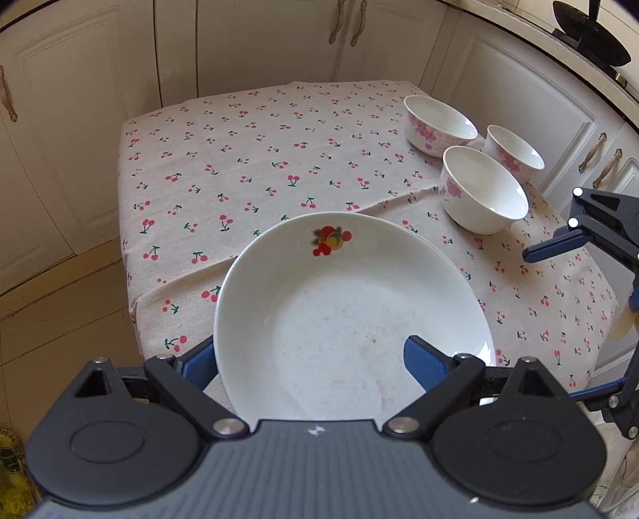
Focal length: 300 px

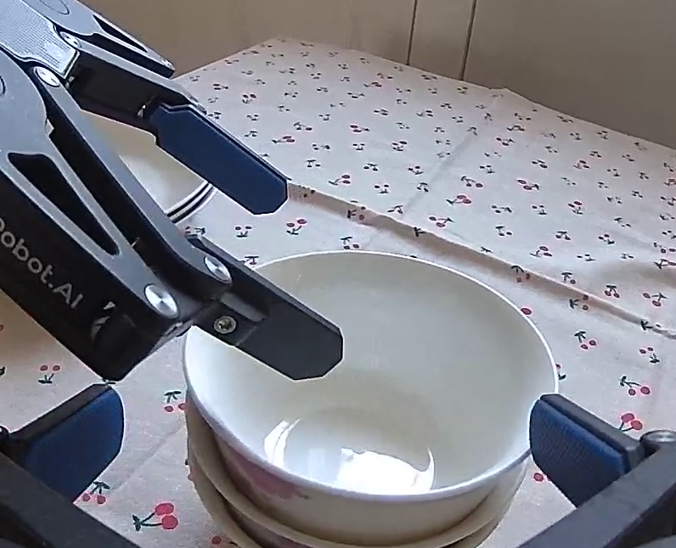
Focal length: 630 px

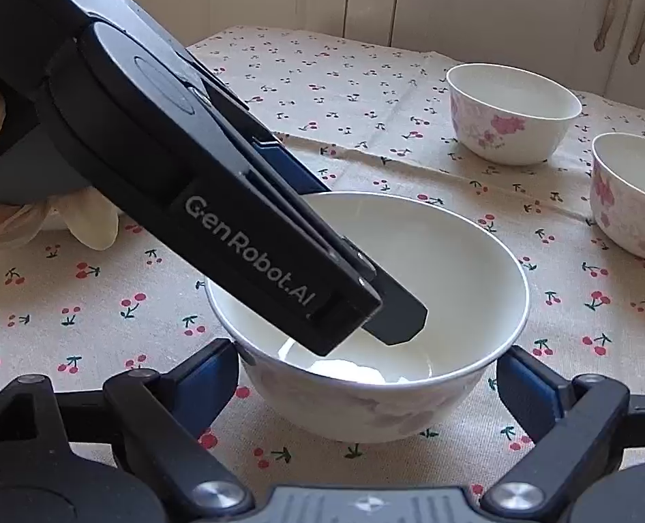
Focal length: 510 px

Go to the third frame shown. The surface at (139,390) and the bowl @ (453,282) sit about 0.123 metres from each other.
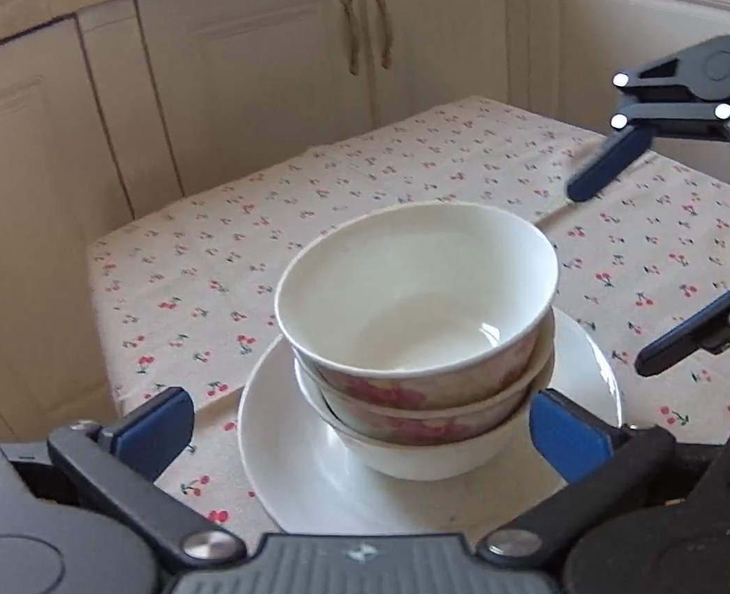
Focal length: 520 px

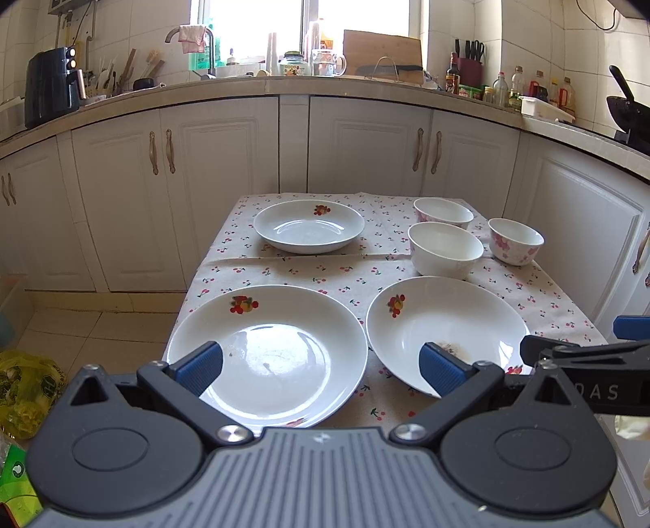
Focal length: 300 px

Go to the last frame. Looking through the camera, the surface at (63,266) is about 0.957 metres away.
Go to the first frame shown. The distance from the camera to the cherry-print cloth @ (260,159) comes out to 0.308 metres.
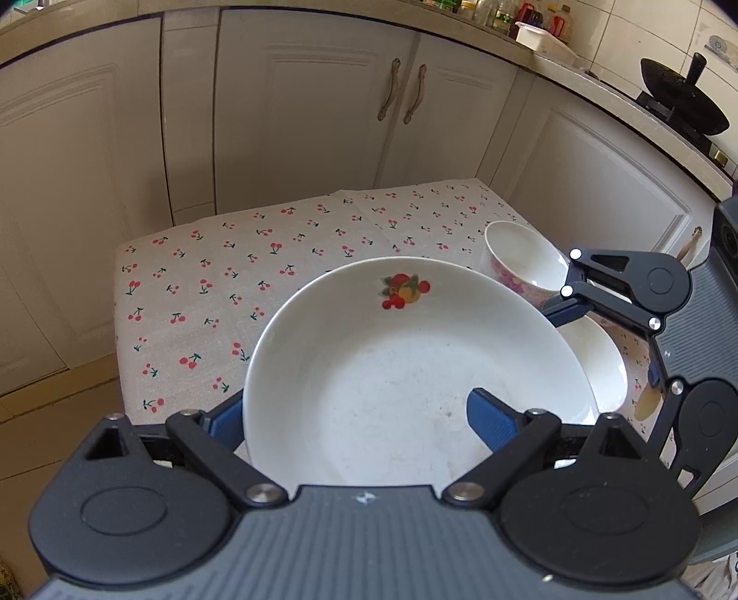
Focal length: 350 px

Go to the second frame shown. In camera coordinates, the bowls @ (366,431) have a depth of 0.196 metres.
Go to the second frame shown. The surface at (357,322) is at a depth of 0.208 metres.
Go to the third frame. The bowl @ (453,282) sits 0.179 metres from the camera.
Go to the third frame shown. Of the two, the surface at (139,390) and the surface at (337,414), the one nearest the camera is the surface at (139,390).
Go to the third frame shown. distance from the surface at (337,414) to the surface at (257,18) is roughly 0.916 metres
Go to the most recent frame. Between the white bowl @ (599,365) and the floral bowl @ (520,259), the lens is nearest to the white bowl.
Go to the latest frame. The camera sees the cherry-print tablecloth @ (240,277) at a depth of 0.307 metres.
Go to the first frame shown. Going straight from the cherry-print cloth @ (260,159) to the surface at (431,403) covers 0.301 metres.
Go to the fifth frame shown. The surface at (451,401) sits 0.070 metres from the camera.
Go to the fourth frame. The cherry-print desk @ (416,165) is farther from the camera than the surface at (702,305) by 0.226 metres.
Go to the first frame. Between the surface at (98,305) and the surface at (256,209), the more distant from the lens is the surface at (98,305).
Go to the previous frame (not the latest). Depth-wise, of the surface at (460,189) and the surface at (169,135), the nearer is the surface at (169,135).
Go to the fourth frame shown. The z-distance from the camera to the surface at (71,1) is 0.497 metres.
